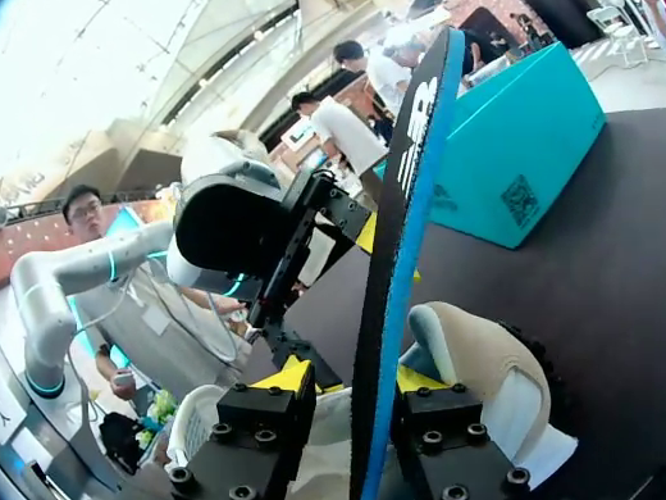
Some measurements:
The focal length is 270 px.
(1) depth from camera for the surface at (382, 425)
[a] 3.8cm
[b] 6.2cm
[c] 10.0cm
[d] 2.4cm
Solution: b
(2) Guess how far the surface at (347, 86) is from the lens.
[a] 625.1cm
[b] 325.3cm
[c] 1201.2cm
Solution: a
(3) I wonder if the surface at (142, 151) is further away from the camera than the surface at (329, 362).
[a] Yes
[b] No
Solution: a
